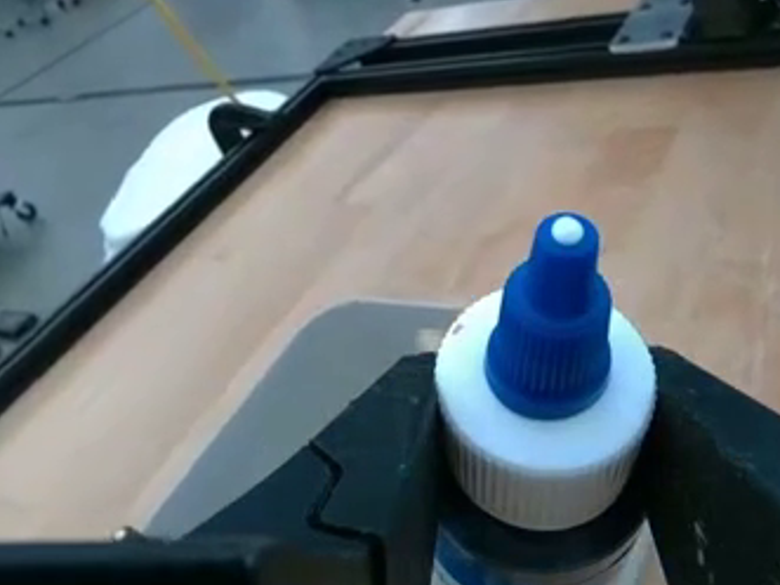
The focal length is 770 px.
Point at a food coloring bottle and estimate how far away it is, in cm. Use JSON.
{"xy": [540, 383], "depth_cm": 8.4}
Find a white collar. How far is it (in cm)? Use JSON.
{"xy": [550, 447], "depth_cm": 8.5}
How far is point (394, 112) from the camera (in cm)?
64.5
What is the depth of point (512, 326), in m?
0.084
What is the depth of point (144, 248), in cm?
57.2
